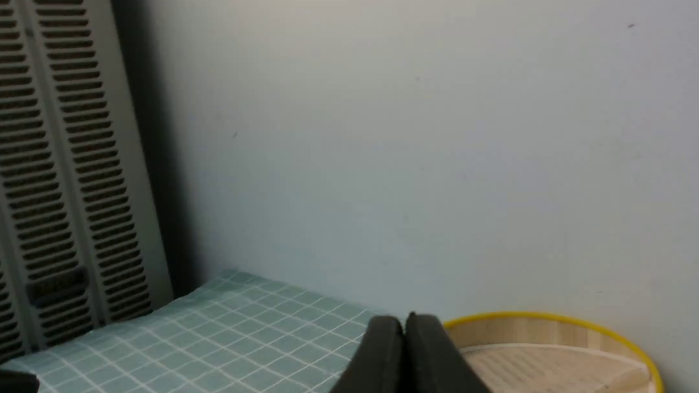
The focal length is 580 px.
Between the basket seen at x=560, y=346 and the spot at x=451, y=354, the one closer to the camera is the spot at x=451, y=354.
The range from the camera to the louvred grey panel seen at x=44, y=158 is 96.1 cm.
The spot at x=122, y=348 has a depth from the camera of 84.4 cm.
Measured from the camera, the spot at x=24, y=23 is 92.5 cm away.
